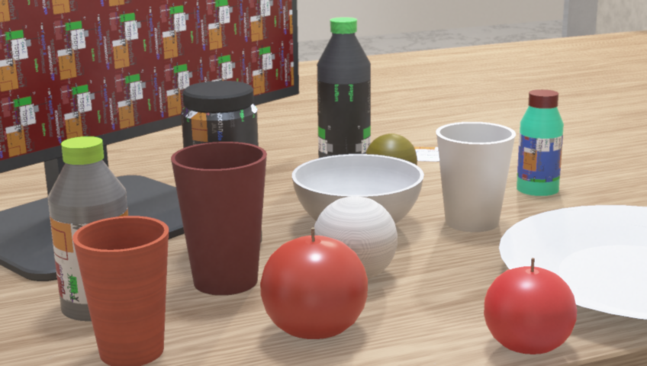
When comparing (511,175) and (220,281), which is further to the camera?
(511,175)

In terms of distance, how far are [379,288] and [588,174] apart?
375 millimetres

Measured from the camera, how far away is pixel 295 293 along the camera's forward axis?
25.81 inches

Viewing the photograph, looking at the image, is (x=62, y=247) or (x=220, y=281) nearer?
(x=62, y=247)

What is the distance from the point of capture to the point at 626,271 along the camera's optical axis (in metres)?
0.787

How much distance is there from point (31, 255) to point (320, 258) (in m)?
0.301

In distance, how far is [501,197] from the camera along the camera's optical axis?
34.79 inches

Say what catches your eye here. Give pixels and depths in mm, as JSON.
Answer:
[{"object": "cup", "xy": [221, 213], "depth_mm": 733}, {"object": "bottle", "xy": [343, 93], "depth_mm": 1045}]

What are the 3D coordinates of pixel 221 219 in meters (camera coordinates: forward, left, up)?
(0.735, 0.080, -0.029)

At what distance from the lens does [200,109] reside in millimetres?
789

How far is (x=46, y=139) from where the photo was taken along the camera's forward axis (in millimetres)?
850

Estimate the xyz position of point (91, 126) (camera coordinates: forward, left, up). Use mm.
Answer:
(882, 218, 53)

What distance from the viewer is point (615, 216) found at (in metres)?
0.869

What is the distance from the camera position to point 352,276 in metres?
0.667

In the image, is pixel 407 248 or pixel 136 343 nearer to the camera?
pixel 136 343

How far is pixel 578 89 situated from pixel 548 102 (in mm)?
492

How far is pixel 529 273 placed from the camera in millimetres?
655

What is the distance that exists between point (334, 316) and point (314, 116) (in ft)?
2.155
